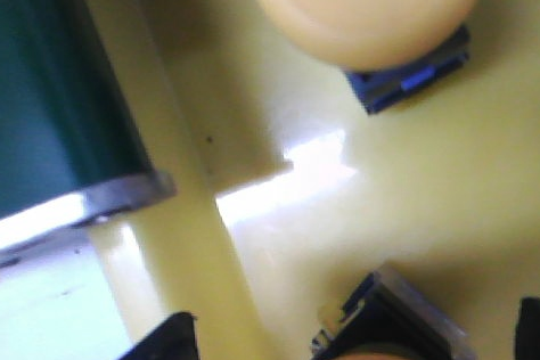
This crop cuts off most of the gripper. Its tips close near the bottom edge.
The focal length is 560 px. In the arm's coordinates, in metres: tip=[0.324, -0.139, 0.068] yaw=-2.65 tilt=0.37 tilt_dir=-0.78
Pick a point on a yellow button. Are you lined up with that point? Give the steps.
Yellow button: at (367, 3)
Where the gripper would land: (366, 350)
Error right in the picture: about 0.004 m
Error up in the picture: about 0.063 m
Picture right, in the arm's axes = (cos(yaw), sin(yaw)) = (cos(-2.65), sin(-2.65)) = (-0.882, -0.472)
Picture up, in the arm's axes = (-sin(yaw), cos(yaw)) = (0.472, -0.882)
Move = error right * picture right + error up * picture up = 0.004 * (-0.882, -0.472) + 0.063 * (0.472, -0.882) = (0.026, -0.057) m
Goal = tip + move = (0.324, -0.139) + (0.026, -0.057) = (0.350, -0.196) m
Length of the move = sqrt(0.026^2 + (-0.057)^2) = 0.063 m
Lined up (within 0.02 m)? 0.063 >= 0.02, so no
